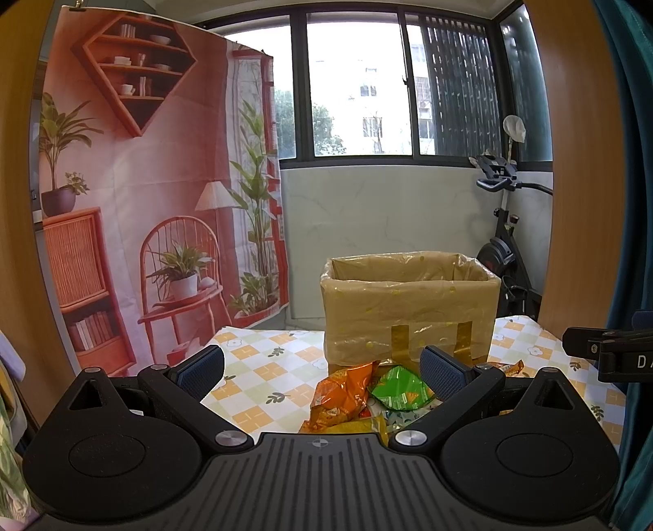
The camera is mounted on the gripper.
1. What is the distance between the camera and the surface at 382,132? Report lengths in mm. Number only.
1918
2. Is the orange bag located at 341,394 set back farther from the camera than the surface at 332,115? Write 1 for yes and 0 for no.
0
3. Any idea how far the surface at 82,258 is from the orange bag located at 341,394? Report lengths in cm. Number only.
92.4
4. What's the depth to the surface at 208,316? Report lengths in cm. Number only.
129.0
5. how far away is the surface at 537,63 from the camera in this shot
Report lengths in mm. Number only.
1308
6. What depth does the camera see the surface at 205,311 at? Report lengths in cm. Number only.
127.1
